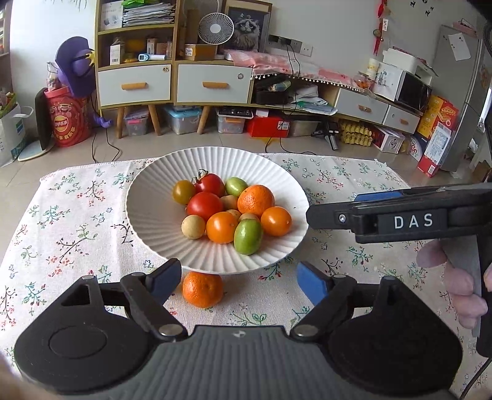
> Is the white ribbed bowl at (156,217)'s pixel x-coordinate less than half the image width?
yes
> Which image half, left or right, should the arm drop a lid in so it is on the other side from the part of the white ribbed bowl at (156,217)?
right
